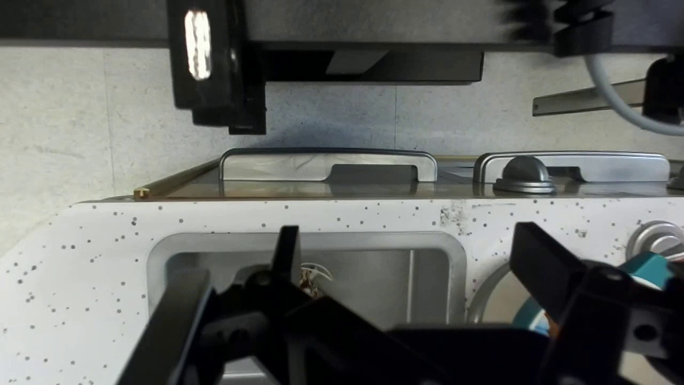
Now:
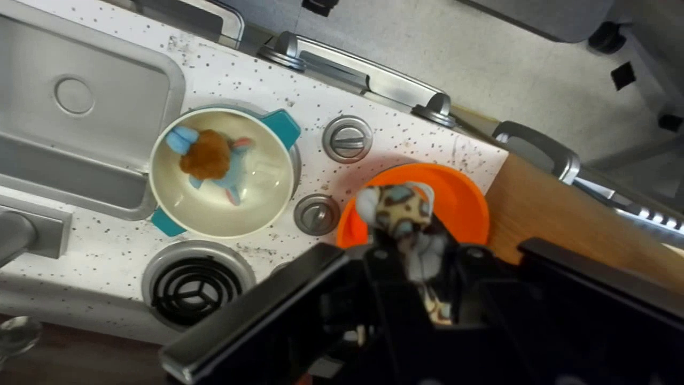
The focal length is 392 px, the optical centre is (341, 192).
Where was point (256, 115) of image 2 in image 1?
hidden
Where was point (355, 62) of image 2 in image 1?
[558, 158]
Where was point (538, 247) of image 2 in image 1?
out of view
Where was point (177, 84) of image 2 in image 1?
[458, 258]
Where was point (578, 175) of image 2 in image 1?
out of view
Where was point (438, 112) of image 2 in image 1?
out of view
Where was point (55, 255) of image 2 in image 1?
out of view
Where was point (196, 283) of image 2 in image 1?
out of view
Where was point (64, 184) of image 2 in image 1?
out of view
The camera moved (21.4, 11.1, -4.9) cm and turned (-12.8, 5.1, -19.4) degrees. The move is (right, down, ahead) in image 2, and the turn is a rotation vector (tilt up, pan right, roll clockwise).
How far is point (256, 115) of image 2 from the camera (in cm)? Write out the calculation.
In image 1: hidden, so can't triangulate
Depth ≈ 33.0 cm
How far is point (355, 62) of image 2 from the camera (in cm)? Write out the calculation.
In image 1: (558, 158)
Lens distortion: small
With the camera's turn undone = (558, 158) rotated by (12.8, -5.1, 19.4) degrees = (533, 140)
Shift in x = 533 − 355 = 178 px
Pixels from centre = 533 − 341 = 192 px
Depth = (focal length × move right − pixels from centre × move ahead) / shift = (392 × 21.4 − 192 × (-4.9)) / 178 = (8388.8 − (-940.8)) / 178 = 9329.6 / 178 = 52.4 cm
